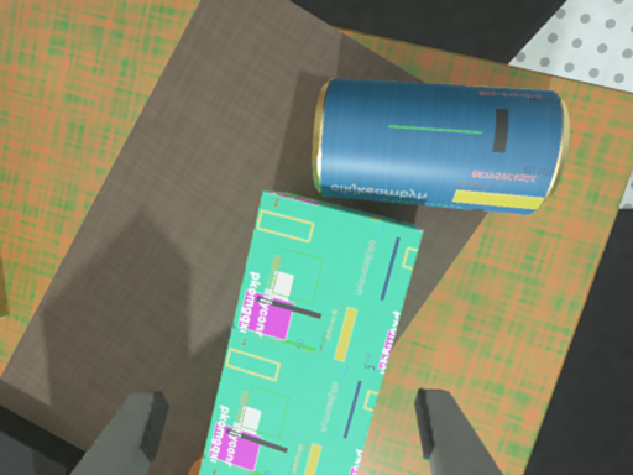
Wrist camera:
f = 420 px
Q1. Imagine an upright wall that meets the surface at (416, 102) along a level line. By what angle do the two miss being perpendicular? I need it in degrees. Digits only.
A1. 32

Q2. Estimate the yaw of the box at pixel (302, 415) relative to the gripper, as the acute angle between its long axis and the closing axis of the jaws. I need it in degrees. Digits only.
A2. 75

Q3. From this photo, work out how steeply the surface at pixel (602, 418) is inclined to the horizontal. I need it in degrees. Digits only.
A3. 90

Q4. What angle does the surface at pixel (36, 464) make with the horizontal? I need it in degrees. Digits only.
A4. 0

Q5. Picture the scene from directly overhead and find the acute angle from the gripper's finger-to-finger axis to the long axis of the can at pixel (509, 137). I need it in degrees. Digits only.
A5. 6

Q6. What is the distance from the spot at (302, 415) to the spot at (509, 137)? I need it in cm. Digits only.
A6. 18

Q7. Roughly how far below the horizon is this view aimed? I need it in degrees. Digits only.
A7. 80

